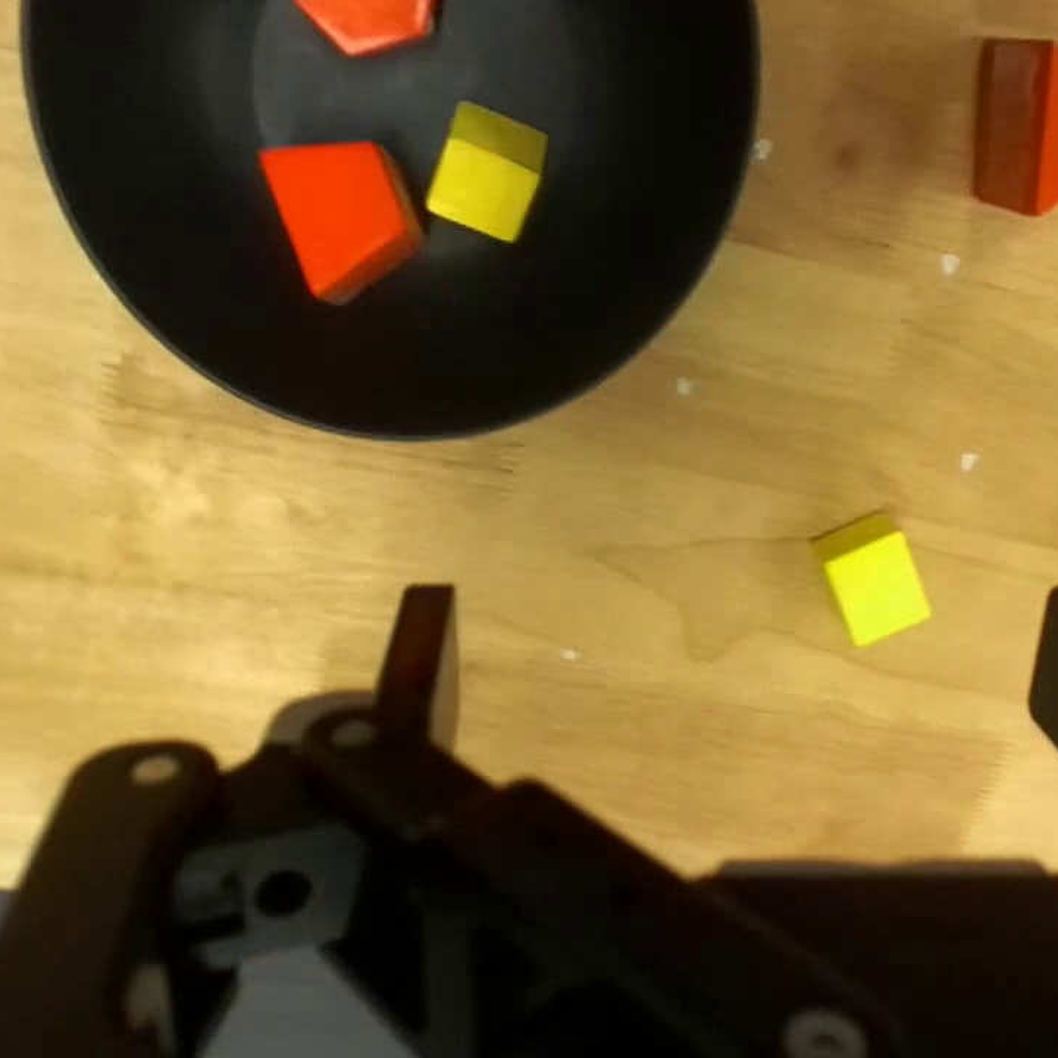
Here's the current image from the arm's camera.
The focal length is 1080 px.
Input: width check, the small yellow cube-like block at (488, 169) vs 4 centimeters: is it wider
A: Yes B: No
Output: B: No
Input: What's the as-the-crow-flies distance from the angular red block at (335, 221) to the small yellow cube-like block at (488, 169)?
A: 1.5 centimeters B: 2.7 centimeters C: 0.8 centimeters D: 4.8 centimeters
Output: D: 4.8 centimeters
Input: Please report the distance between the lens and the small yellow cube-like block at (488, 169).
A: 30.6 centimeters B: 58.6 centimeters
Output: A: 30.6 centimeters
